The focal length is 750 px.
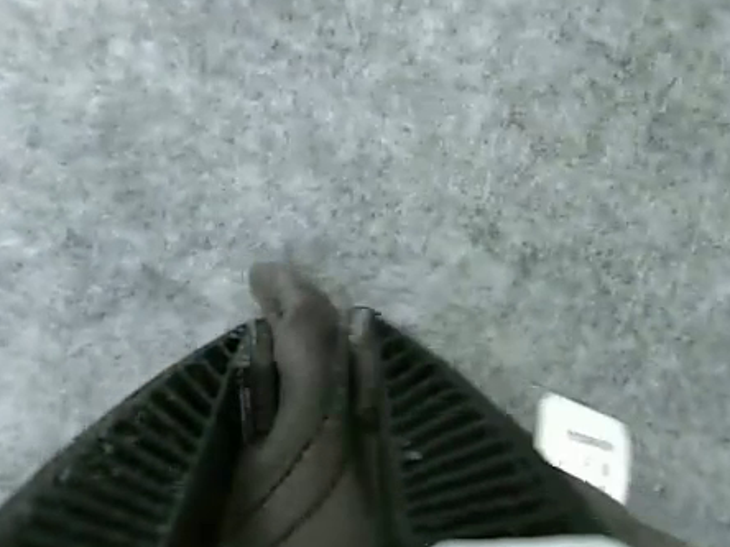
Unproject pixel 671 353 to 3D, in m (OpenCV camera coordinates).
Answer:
(0.047, 0.012, 0.122)

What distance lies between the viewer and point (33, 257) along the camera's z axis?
11.0 cm

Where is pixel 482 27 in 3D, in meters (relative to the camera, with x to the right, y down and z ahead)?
(0.019, -0.039, 0.118)

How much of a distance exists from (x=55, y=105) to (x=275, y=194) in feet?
0.120

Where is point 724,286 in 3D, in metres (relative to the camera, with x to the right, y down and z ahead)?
(0.056, 0.002, 0.123)

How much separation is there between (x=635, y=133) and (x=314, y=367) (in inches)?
2.45

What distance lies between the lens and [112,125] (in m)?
0.111

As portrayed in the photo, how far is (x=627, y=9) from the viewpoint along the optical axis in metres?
0.120

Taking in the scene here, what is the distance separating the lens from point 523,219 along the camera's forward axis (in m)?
0.119

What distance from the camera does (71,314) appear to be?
11.1cm

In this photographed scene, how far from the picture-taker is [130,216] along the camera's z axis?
0.112 m

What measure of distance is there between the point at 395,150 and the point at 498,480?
51mm

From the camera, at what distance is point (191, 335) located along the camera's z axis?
11.3cm

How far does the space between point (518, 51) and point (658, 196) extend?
0.103 ft

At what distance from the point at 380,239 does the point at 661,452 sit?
5.4 cm

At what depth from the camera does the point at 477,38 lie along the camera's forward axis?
11.8 centimetres

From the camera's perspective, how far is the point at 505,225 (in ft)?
0.389

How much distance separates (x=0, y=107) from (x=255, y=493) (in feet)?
0.232
